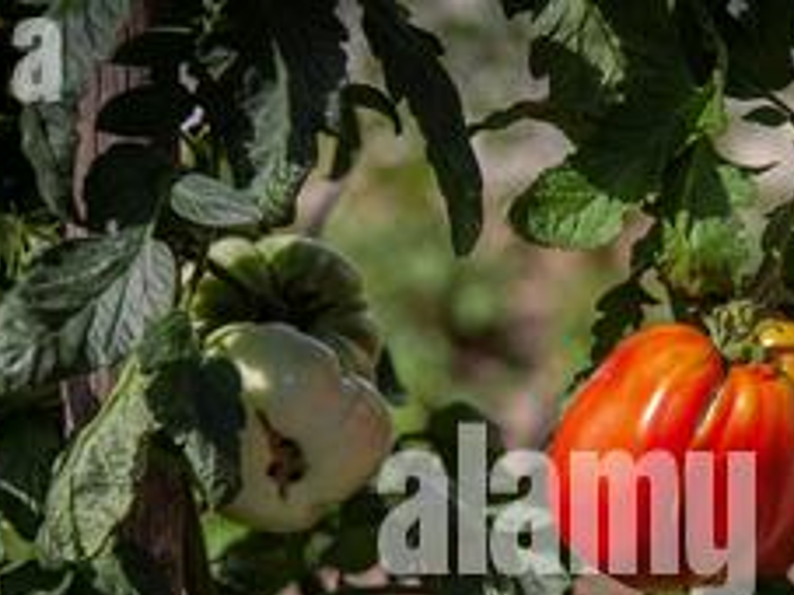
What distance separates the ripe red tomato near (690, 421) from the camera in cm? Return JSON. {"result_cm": 92.3}
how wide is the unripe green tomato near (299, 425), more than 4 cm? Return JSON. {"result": true}
